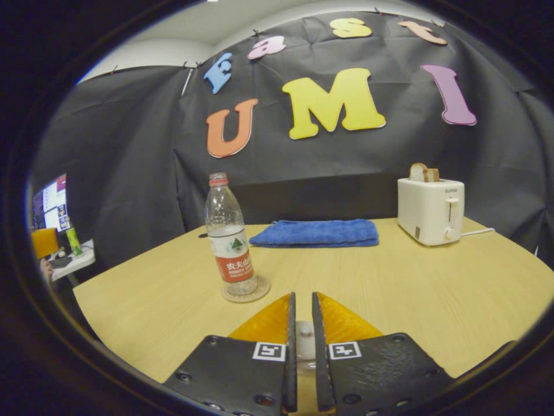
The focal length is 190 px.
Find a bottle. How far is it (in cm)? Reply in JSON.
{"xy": [228, 240], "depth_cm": 27.1}
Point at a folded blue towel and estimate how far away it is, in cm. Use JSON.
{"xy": [315, 233], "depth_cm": 53.2}
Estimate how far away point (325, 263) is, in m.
0.402
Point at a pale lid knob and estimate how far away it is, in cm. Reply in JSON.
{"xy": [304, 337], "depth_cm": 8.6}
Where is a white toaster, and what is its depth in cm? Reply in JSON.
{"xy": [431, 211], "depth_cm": 37.1}
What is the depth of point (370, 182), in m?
0.641
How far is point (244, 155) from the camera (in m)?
0.804
